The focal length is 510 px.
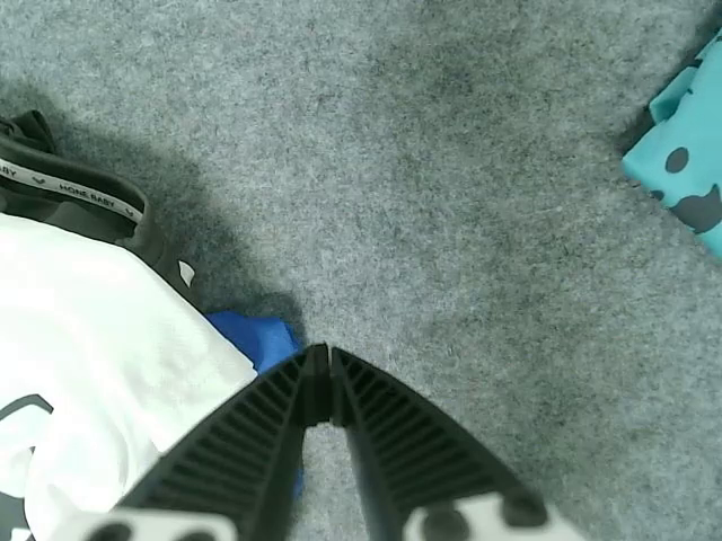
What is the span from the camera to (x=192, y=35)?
0.24 metres

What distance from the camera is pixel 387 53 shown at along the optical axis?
0.792 feet

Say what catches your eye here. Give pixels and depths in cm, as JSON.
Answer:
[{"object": "teal shirt", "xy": [688, 169], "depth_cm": 23.0}]

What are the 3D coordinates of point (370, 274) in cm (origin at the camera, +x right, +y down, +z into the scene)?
(0.6, 0.1, 25.3)

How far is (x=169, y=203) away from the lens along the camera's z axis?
0.26 metres

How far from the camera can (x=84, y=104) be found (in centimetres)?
25.0

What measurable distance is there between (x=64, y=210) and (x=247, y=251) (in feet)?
0.27

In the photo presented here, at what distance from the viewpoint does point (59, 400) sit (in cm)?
17.1

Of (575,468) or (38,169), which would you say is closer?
(38,169)

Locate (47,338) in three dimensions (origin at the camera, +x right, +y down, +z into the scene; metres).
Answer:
(-0.108, 0.023, 0.178)

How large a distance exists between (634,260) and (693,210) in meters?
0.03

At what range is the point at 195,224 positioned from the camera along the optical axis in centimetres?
25.5

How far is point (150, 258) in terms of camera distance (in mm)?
206

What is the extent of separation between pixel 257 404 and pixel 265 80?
18.6 cm

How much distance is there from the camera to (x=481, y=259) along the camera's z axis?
0.820 ft

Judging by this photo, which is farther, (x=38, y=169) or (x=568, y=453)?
(x=568, y=453)

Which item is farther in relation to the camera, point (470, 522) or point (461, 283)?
point (461, 283)

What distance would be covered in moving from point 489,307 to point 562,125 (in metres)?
0.09
